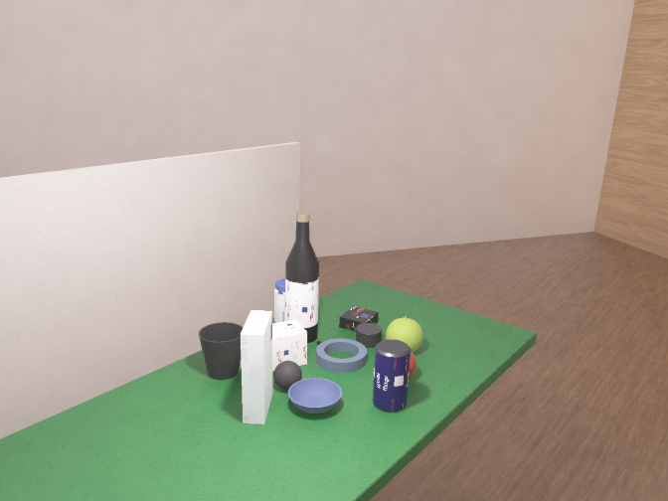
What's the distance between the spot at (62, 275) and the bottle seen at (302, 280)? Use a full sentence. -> The real-world distance between the spot at (62, 275) and the bottle seen at (302, 280) is approximately 0.53 meters.
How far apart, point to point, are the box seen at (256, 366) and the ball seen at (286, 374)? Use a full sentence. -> The vector from the box seen at (256, 366) to the ball seen at (286, 374) has a length of 0.13 meters.
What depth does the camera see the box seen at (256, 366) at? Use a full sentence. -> In camera coordinates, the box seen at (256, 366) has a depth of 0.98 meters.
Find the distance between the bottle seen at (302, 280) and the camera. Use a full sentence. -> The bottle seen at (302, 280) is at a depth of 1.26 meters.
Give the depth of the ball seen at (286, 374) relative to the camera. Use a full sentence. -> The distance from the camera to the ball seen at (286, 374) is 1.10 meters.
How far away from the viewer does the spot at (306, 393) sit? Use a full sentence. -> The camera sees the spot at (306, 393) at a depth of 1.10 meters.
